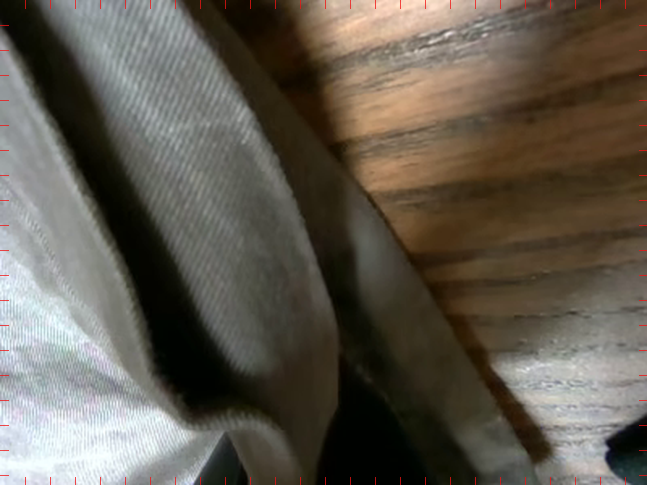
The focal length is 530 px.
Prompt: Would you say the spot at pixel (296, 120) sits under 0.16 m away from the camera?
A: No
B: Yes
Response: B

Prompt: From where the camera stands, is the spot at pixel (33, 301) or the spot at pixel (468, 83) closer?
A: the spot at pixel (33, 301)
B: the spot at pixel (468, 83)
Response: B

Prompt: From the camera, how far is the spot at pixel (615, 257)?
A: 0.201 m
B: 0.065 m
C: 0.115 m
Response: B

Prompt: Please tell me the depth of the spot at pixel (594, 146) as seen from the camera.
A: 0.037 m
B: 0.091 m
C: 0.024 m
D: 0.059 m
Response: D

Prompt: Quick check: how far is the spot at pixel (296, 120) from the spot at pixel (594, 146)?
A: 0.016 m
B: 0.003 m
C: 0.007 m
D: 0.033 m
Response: D

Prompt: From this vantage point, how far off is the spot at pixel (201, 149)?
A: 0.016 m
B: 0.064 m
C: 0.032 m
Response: B

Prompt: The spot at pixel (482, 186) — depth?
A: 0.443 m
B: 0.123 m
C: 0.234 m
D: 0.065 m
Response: D

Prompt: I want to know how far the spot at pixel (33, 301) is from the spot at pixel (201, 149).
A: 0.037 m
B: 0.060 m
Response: B

